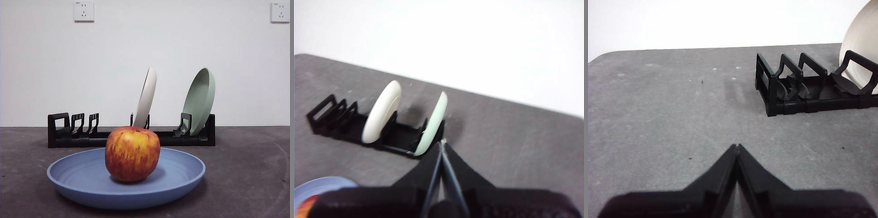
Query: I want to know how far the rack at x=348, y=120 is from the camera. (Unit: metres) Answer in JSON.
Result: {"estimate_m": 0.668}
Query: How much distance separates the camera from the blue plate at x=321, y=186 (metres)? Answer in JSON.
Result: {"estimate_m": 0.516}
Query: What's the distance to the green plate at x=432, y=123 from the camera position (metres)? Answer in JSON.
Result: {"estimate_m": 0.494}
